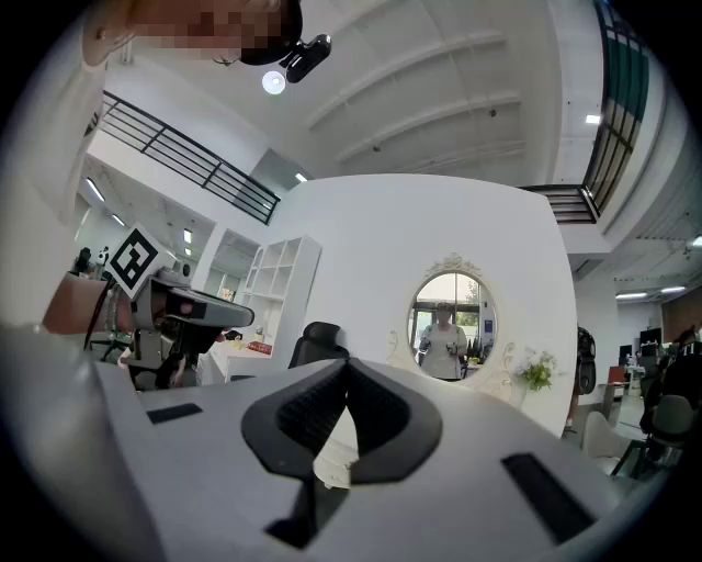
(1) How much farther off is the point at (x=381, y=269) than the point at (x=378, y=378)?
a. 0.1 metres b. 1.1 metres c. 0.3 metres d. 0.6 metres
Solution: b.
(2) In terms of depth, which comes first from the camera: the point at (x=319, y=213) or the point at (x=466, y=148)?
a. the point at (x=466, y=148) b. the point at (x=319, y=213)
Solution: b.
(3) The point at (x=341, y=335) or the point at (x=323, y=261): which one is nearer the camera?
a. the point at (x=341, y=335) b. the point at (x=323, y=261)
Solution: a.
